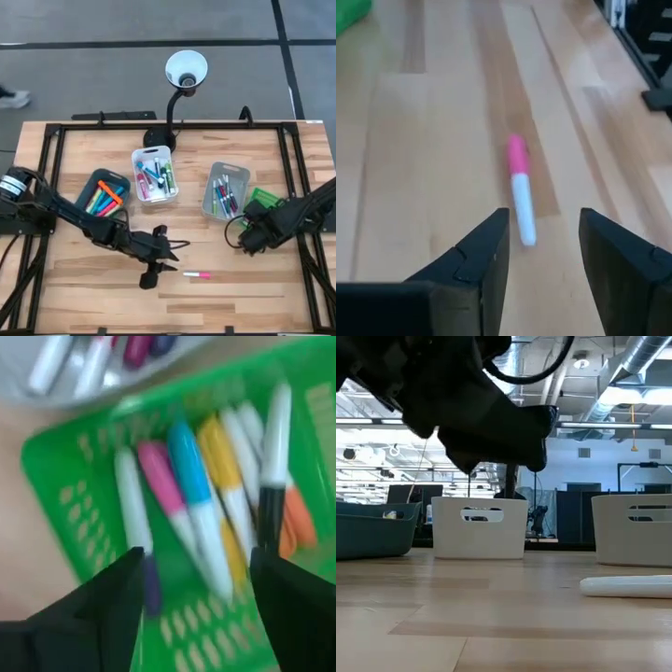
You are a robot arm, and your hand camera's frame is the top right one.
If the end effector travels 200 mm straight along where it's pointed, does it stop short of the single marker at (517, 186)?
No.

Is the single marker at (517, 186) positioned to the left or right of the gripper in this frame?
Left.

